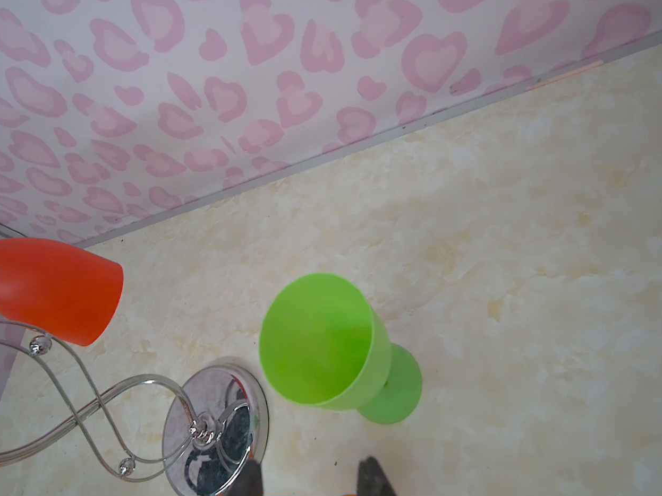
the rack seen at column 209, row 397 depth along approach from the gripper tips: 26.4 centimetres
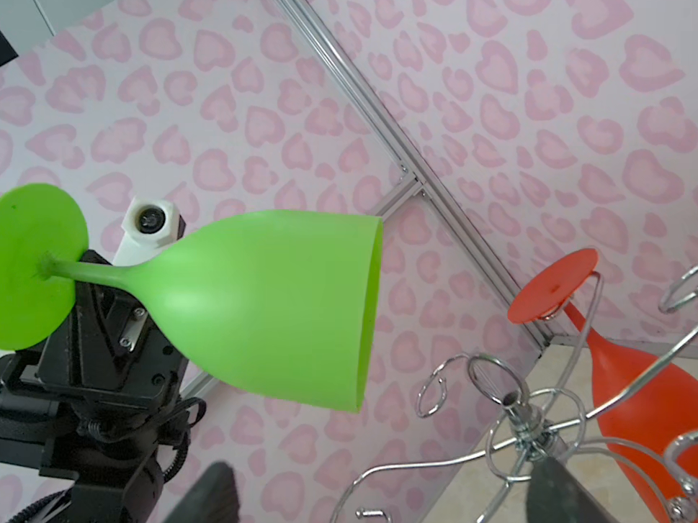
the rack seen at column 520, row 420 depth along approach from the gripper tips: 11.1 centimetres
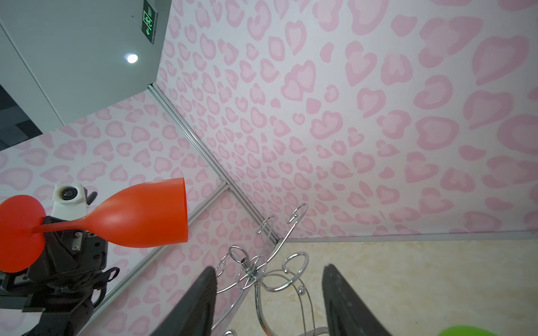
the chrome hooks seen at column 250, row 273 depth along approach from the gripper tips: 12.3 centimetres
